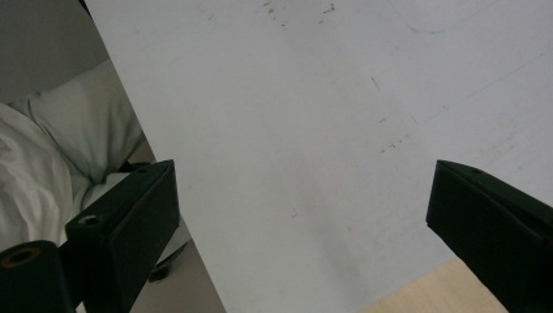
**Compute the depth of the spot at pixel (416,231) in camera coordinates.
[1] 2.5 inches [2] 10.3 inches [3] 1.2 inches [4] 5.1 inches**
2

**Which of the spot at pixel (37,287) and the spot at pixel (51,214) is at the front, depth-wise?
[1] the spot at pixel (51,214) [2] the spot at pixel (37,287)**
2

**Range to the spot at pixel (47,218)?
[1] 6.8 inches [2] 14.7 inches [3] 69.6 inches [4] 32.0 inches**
2

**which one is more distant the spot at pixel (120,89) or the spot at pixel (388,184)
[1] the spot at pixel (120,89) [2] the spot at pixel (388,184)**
1

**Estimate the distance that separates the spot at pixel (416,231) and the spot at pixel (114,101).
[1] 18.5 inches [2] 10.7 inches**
1

